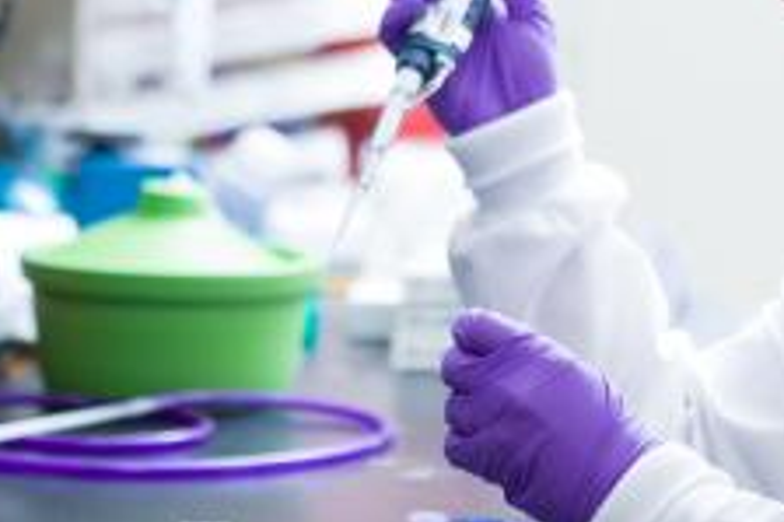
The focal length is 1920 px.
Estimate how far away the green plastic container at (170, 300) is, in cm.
145.5
